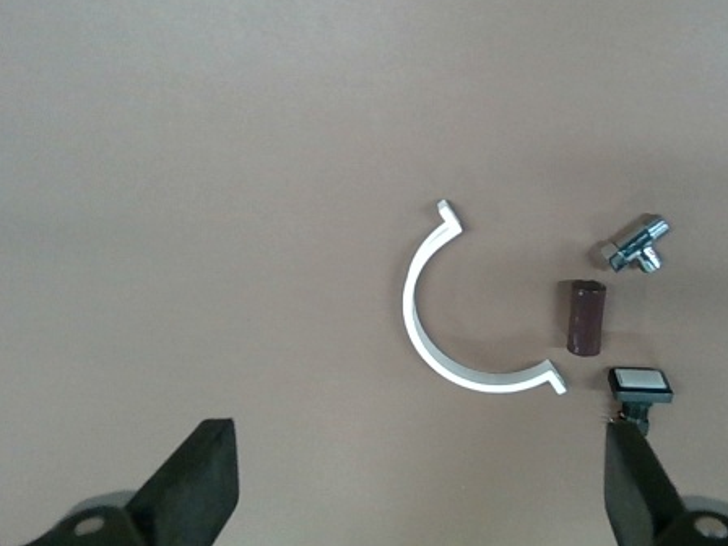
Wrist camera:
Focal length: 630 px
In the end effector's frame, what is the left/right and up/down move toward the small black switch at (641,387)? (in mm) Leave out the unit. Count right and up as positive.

168, -118

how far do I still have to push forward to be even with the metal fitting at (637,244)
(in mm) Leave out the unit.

365

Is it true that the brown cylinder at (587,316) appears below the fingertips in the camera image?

no

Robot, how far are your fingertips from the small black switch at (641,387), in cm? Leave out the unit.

42.8

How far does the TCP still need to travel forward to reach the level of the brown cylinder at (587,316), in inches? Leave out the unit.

14.6

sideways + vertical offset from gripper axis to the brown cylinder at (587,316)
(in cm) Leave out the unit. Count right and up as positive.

11.9, -5.3

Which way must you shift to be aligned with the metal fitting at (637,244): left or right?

right

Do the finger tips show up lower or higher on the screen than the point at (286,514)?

higher

